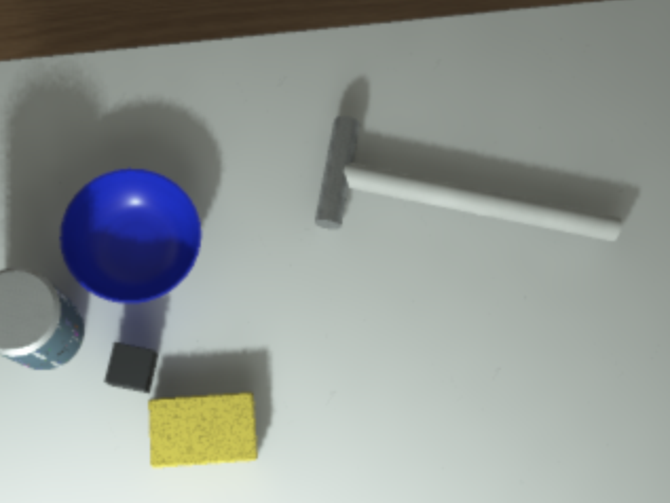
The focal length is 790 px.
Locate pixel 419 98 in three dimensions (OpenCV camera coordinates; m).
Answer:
(0.086, -0.158, 0.847)

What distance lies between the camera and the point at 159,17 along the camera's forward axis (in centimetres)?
167.9

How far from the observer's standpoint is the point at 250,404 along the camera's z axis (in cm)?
71.3

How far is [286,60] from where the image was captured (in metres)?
0.84

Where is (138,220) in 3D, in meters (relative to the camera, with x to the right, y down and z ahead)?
(-0.193, -0.030, 0.775)

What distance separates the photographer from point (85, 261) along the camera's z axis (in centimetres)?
74.5

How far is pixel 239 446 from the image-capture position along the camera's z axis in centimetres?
70.2

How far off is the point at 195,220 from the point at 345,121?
0.18 m

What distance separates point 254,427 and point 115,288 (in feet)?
0.61

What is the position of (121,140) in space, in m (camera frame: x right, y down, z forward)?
(-0.215, -0.111, 0.799)

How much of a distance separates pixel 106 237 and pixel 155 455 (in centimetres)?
21.8

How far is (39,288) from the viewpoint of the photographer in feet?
2.11

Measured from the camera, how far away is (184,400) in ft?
2.32

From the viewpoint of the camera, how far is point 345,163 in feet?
2.60

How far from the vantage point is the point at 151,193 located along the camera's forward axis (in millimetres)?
767
